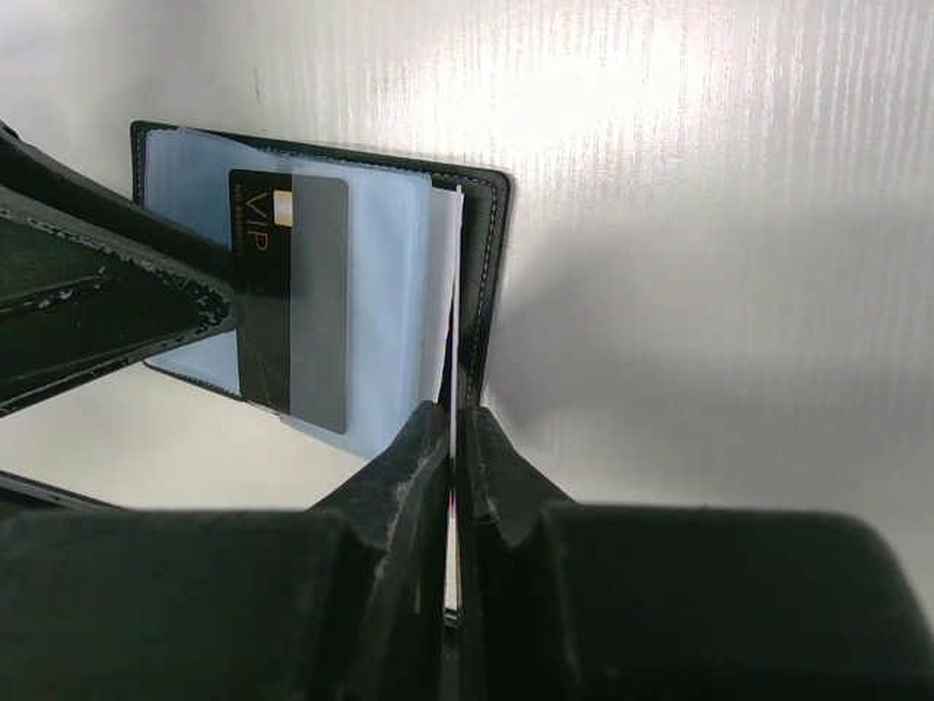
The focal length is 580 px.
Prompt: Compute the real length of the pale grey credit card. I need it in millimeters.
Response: 88

